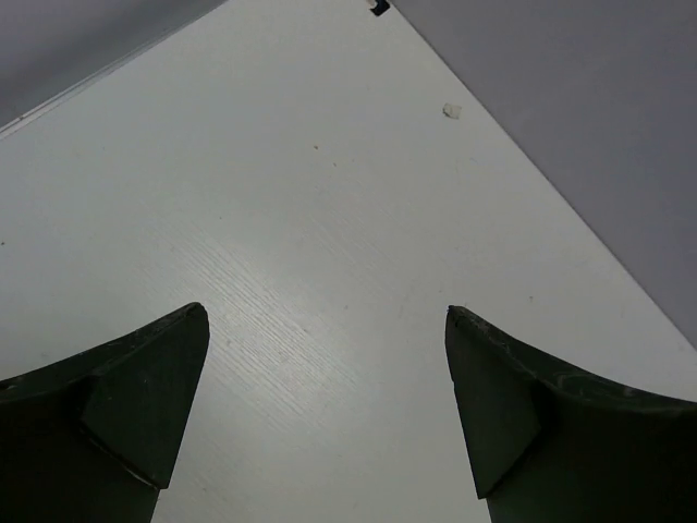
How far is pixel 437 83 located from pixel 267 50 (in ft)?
0.744

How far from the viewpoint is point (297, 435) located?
15.70 inches

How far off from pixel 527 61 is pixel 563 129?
9.9 cm

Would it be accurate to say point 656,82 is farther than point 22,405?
Yes

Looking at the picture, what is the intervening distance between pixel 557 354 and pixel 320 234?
345mm

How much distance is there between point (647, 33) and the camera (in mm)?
425

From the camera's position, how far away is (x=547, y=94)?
52.5cm

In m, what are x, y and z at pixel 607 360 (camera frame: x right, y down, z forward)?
(0.364, 0.129, 0.577)

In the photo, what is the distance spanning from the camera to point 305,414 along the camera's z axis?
0.406m

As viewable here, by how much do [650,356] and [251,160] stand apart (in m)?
0.618

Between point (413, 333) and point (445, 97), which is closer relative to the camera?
point (413, 333)

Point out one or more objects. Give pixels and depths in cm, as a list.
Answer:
- counter (328, 218): 45.9 cm

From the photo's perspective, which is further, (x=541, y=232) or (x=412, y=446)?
(x=541, y=232)

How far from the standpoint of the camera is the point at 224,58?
45.2 cm

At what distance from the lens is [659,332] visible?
2.068 feet

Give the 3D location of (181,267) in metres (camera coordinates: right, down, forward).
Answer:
(-0.146, 0.002, 0.391)

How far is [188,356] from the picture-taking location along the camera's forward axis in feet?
0.429

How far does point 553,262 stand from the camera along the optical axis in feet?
1.887
